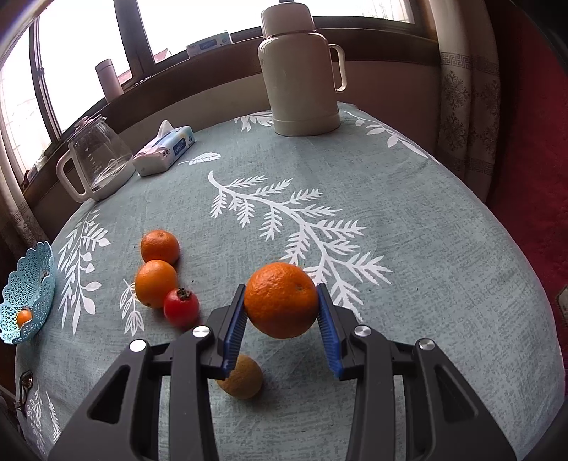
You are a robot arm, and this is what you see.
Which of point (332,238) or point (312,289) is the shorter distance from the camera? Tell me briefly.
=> Closer: point (312,289)
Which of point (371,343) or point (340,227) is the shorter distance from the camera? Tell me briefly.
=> Closer: point (371,343)
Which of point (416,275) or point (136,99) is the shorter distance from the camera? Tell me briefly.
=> Closer: point (416,275)
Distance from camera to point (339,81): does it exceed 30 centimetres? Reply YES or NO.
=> YES
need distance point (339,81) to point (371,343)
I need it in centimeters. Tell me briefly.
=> Estimated: 65.0 centimetres.
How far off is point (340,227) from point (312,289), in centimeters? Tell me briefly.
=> Roughly 9.1 centimetres in a straight line.
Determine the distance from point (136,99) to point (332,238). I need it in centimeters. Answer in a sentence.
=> It comes to 68.6 centimetres.
